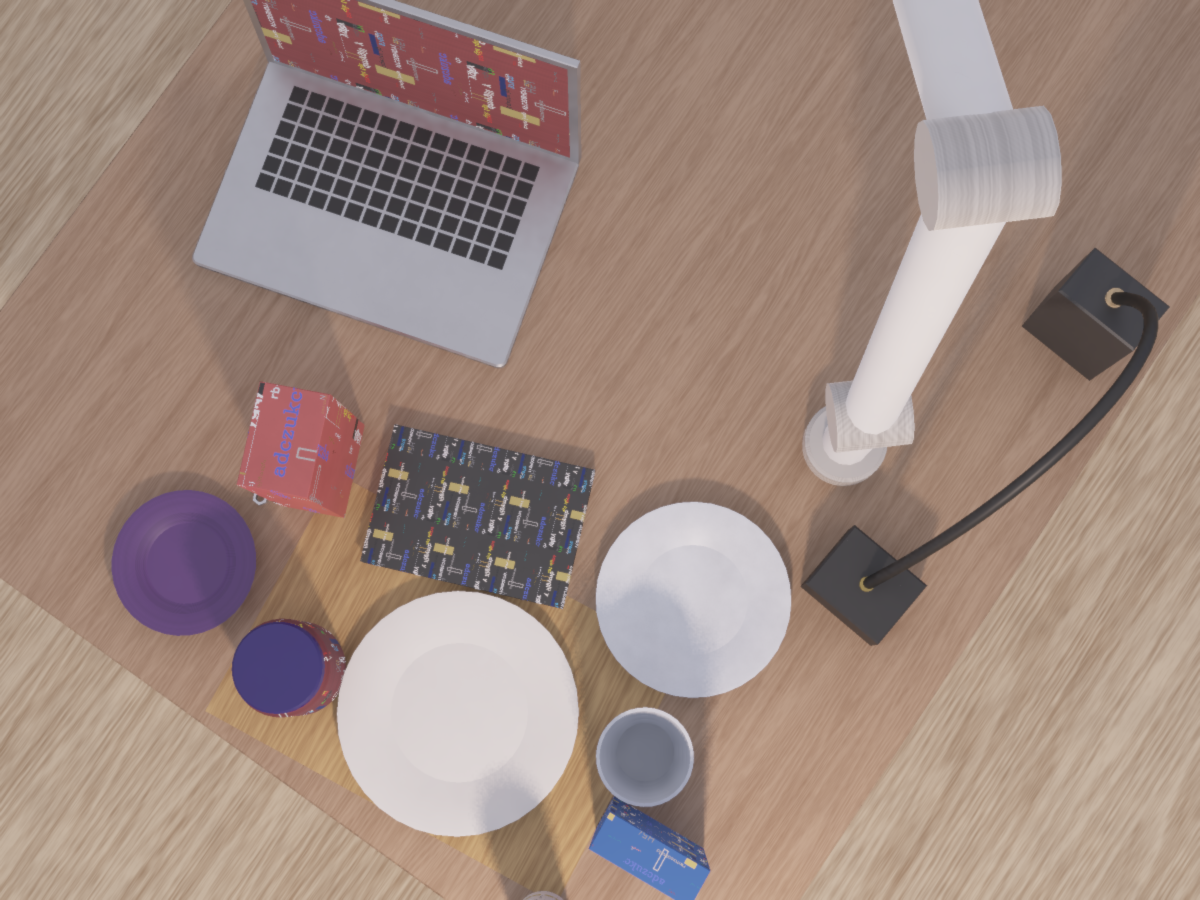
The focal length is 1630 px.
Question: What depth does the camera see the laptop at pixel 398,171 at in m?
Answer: 1.62 m

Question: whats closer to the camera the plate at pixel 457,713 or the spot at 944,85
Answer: the spot at 944,85

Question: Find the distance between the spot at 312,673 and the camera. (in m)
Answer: 1.47 m

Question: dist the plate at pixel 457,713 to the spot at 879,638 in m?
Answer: 0.40 m

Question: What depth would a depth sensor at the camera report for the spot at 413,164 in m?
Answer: 1.62 m

